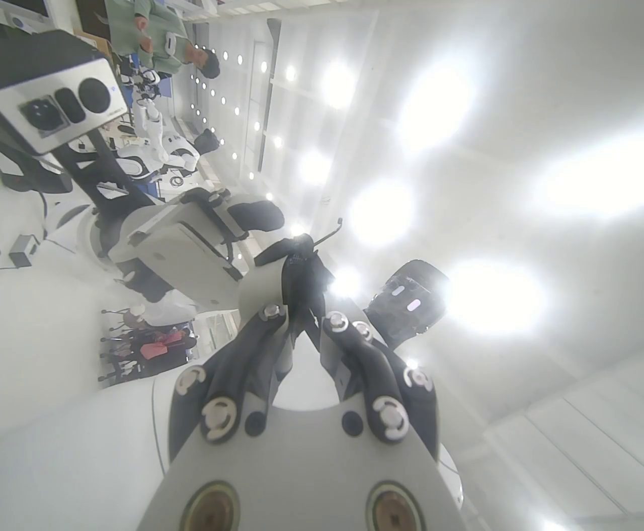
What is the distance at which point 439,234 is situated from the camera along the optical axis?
2.801 metres

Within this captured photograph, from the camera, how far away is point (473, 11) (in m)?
2.075

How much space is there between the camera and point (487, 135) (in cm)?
222.0

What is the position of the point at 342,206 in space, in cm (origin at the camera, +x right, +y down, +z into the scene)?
(57.7, -99.2, 389.2)

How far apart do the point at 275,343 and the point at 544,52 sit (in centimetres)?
321.3

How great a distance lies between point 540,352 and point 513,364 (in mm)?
312

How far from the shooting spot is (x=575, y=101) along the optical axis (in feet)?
5.814

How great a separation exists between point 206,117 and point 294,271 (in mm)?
8843

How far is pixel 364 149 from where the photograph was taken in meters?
3.339

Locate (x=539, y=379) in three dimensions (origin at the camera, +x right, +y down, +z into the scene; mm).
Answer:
(2368, 1195, 2309)

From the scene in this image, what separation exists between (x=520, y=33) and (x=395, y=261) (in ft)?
8.279

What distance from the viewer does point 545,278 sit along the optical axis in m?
2.069

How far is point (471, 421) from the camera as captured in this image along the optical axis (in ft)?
9.121

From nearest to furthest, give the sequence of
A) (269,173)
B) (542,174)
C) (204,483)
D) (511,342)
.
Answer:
(204,483), (542,174), (511,342), (269,173)

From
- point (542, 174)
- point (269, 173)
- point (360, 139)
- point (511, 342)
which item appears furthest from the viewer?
point (269, 173)

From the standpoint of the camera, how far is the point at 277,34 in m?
4.554

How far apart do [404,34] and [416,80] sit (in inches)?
24.43

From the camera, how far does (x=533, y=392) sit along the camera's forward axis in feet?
7.653

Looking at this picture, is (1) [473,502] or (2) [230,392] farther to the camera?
(1) [473,502]

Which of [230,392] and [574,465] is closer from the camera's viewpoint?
[230,392]

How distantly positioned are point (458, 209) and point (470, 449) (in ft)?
9.750

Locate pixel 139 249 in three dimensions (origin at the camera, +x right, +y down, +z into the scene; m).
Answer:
(-0.112, -0.009, 0.147)

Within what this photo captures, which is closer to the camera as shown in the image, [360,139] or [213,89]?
[360,139]
